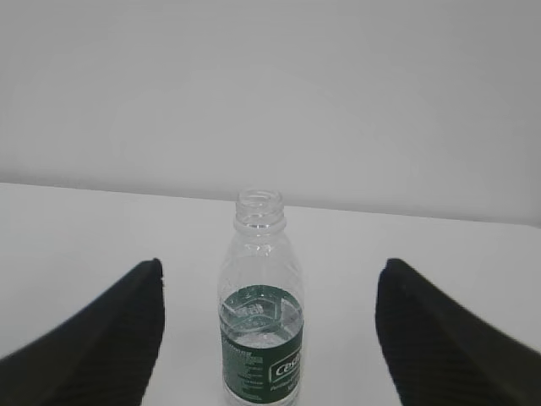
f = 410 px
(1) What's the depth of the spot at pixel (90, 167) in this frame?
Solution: Approximately 0.624 metres
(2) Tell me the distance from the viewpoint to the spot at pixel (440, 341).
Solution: Approximately 0.081 metres
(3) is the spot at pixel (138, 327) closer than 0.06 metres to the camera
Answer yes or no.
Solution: No
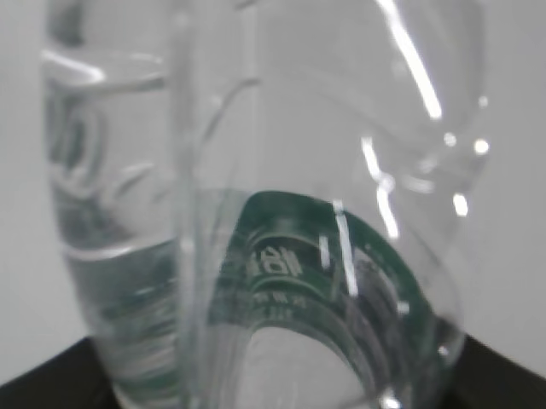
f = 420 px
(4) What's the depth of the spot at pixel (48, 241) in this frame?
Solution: Approximately 0.344 metres
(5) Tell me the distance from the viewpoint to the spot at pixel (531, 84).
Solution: Approximately 0.339 metres
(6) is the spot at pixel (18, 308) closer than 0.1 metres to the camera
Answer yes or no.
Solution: No
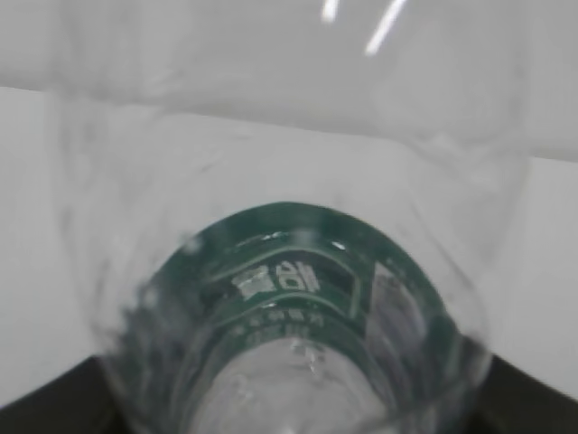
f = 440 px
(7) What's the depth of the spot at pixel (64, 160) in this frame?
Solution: Approximately 0.331 metres
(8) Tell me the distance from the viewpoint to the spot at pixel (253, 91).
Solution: Approximately 0.413 metres
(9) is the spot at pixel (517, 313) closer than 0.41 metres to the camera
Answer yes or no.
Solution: Yes
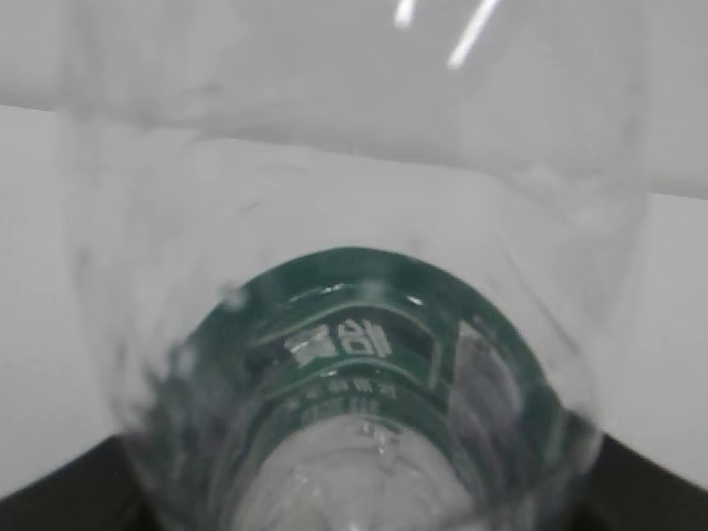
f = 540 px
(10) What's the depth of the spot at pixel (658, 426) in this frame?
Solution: Approximately 0.215 metres
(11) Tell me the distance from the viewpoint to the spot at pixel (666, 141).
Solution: Approximately 0.383 metres
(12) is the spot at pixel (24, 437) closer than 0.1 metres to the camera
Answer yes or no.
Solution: No
